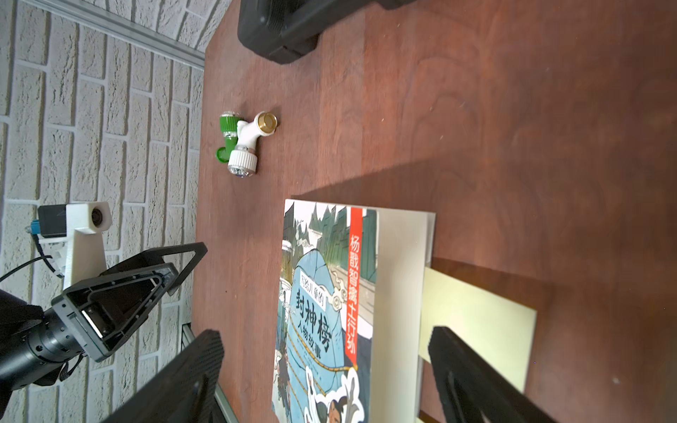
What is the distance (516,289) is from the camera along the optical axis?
11.7cm

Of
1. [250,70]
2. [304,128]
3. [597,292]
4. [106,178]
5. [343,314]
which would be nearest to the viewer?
[597,292]

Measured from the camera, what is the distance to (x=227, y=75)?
0.492 metres

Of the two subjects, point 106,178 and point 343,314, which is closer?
point 343,314

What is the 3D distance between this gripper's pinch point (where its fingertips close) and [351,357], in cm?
9.6

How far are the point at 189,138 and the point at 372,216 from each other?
2.359ft

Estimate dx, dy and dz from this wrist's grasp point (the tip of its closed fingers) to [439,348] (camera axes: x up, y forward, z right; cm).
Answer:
(0.2, -0.8, 4.0)

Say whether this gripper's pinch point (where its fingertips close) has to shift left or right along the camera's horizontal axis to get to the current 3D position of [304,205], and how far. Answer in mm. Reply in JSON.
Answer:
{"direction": "left", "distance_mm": 25}

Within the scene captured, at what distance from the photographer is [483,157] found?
0.424ft

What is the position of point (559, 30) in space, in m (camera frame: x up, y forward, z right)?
(0.076, 0.108, 0.105)

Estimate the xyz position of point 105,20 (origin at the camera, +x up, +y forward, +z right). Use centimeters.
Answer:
(42.5, 57.3, -54.2)

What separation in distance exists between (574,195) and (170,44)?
0.880 meters

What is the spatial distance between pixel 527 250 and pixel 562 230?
16 millimetres

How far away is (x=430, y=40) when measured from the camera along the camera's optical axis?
15.4cm

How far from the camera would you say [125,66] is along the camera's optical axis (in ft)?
2.000

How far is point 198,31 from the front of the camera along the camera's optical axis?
617mm

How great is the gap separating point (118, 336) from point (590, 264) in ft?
1.168

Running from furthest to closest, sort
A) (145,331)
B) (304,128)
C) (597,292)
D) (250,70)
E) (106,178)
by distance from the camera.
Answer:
(145,331) → (106,178) → (250,70) → (304,128) → (597,292)

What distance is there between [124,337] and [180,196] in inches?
21.04

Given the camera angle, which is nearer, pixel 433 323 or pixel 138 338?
pixel 433 323

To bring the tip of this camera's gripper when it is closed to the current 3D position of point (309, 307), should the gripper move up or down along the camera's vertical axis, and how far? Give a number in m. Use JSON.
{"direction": "down", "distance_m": 0.034}

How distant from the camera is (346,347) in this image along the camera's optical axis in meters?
0.179

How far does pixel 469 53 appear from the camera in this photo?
0.136 metres

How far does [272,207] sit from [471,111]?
0.791 feet

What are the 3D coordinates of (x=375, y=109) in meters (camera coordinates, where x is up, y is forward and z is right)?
(0.072, 0.187, 0.037)

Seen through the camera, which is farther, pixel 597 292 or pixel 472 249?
pixel 472 249

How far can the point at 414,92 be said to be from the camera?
16.2cm
